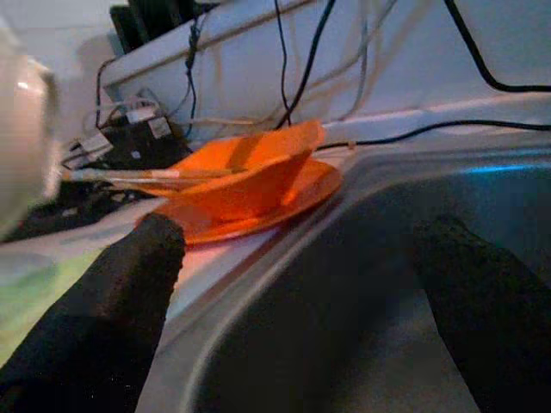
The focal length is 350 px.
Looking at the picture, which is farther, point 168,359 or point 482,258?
point 168,359

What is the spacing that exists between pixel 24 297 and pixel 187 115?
44.7cm

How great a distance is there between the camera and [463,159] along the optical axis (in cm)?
33.0

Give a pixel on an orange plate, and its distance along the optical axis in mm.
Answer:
(293, 194), 347 mm

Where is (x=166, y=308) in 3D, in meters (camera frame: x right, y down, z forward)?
(-0.026, 0.026, 0.083)

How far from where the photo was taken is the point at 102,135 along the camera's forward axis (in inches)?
25.44

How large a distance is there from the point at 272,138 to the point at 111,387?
1.224 feet

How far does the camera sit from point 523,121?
34.0 cm

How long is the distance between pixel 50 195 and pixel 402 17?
0.366 meters

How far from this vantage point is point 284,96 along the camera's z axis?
1.606ft

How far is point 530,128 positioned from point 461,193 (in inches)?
3.84

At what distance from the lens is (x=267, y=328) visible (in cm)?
24.0

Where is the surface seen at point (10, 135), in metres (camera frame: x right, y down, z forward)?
(-0.117, -0.030, 0.153)

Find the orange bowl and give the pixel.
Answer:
(250, 168)

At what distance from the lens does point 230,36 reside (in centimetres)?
51.2

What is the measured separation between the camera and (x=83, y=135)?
74.7 cm

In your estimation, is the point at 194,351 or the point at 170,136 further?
the point at 170,136

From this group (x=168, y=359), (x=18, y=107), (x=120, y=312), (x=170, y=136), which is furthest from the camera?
(x=170, y=136)

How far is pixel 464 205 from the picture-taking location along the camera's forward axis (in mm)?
325
